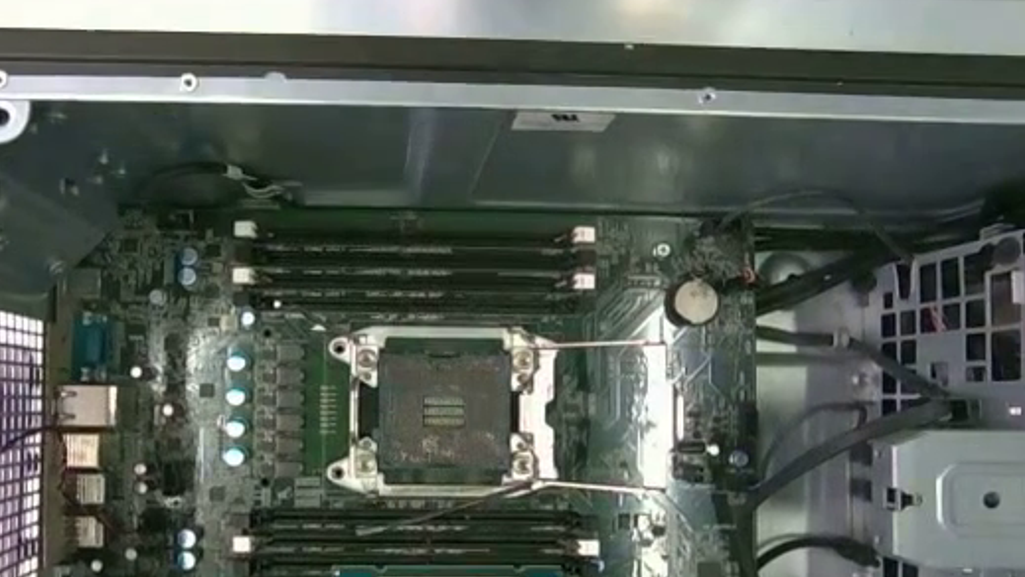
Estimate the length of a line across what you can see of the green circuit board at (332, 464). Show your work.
True span ≈ 28.8 cm
Edges: (103, 471), (747, 453)
Span in pixels = sqrt((747 - 103)^2 + (471 - 453)^2) = 644 px
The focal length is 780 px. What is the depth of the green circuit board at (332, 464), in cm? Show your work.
Depth = focal length * true span / span in pixels = 780 * 28.8 / 644 = 34.9 cm
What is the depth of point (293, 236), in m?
0.351
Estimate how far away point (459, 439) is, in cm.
35.0
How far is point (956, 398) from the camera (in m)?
0.314
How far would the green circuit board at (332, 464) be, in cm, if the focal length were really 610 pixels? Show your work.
Depth = focal length * true span / span in pixels = 610 * 28.8 / 644 = 27.3 cm
